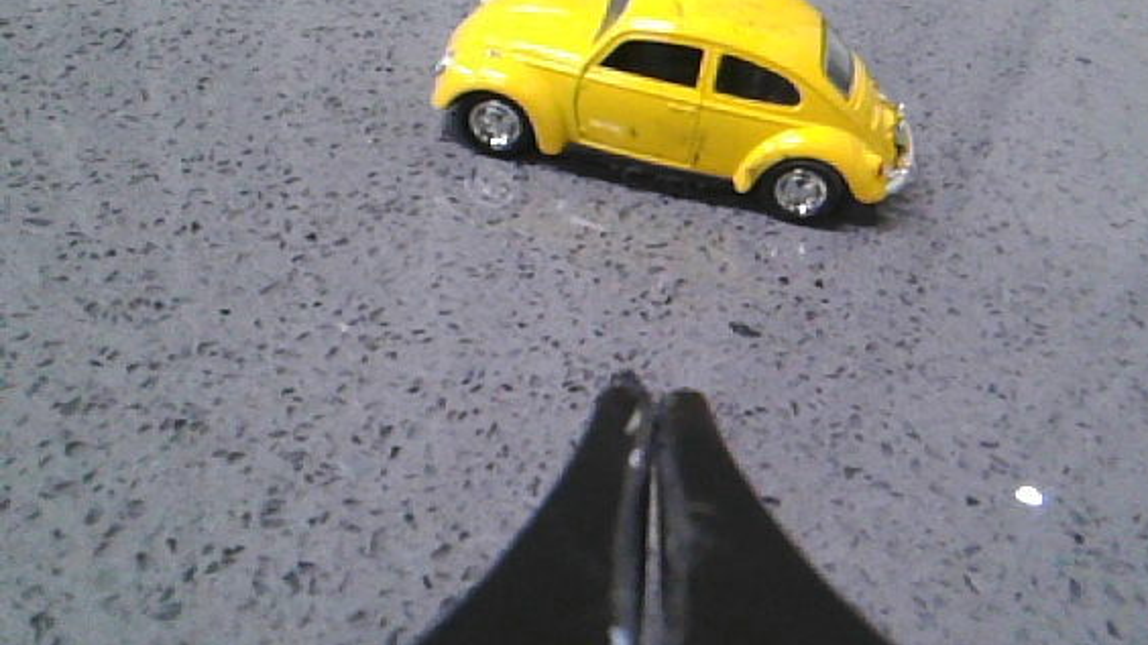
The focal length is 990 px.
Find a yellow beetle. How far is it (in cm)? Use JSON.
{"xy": [689, 66], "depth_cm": 20.4}
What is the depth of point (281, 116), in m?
0.221
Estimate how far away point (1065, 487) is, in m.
0.175
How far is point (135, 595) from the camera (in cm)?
13.4
